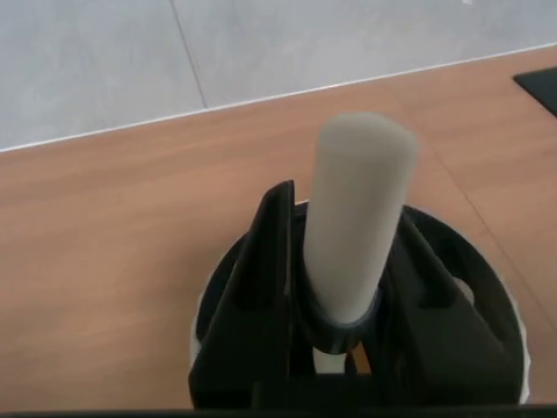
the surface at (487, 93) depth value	60cm.
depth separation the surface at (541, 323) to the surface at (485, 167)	15cm.
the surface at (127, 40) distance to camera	58cm.
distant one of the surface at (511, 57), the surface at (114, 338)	The surface at (511, 57).
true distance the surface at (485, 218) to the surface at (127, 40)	56cm.
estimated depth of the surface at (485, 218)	43cm.
